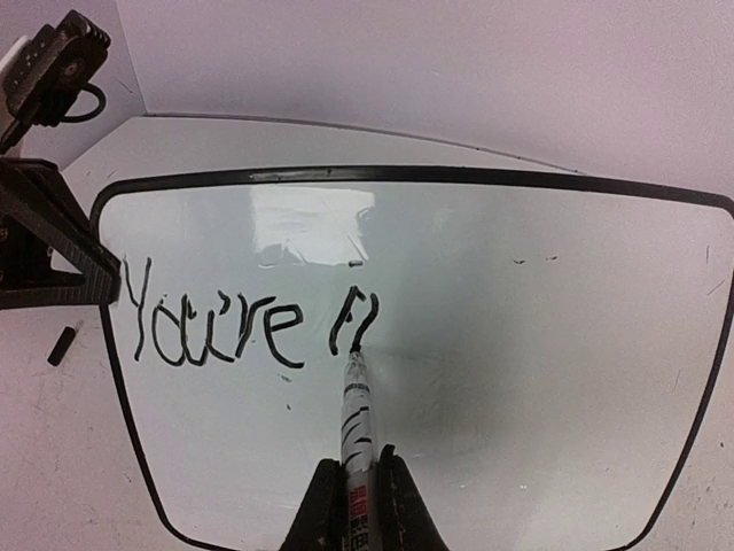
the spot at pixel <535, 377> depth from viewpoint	5.5 inches
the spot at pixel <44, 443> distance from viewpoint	9.8 inches
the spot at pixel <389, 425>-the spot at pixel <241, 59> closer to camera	the spot at pixel <389, 425>
